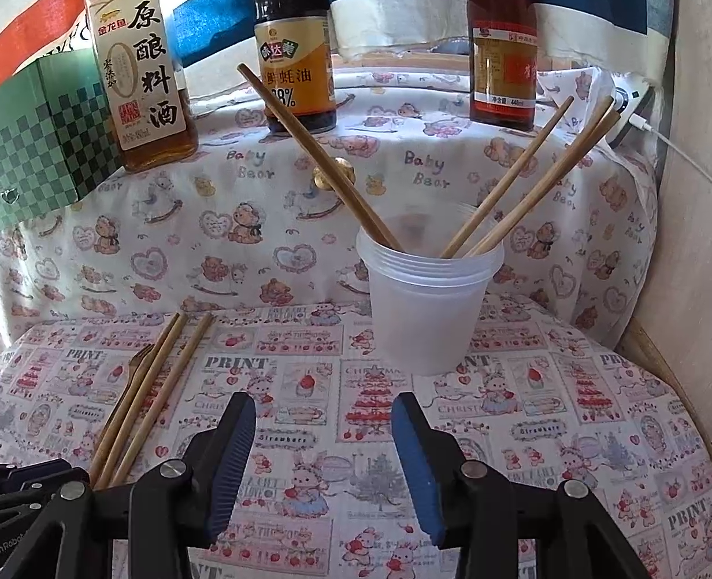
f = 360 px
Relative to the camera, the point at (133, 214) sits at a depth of 25 centimeters.
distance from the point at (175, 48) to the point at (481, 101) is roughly 26 centimeters
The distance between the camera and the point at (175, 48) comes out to 22 centimeters.
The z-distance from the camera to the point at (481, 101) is 27 centimeters.
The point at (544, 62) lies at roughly 28 centimeters from the camera.
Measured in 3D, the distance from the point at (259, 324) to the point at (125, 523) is 25 centimeters.
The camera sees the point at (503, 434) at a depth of 21 centimeters.
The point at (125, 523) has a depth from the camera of 6 centimeters.
